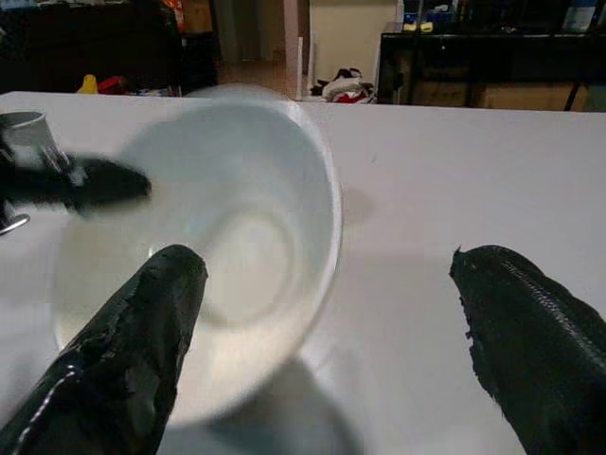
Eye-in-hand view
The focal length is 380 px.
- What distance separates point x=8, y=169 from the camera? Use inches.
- about 7.3in
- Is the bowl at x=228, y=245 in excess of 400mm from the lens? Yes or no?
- no
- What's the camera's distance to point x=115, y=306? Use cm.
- about 6.8cm
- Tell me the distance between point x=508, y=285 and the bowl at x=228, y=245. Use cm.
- about 17.6cm
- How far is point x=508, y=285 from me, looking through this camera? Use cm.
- about 7.7cm
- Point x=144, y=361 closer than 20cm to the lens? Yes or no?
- yes
